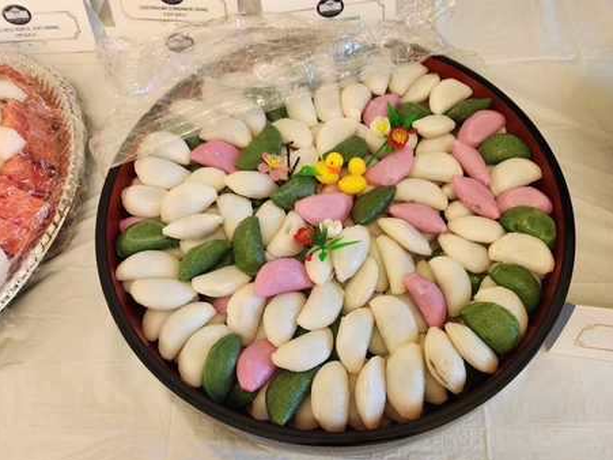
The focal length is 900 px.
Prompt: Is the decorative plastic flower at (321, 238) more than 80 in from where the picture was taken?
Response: no

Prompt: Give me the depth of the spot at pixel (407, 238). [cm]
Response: around 85.6 cm

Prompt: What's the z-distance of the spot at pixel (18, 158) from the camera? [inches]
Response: around 37.3 in

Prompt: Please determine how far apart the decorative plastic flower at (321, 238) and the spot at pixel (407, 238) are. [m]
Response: around 0.084 m

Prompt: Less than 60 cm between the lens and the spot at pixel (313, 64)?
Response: no

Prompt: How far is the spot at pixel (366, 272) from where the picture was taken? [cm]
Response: around 84.0 cm

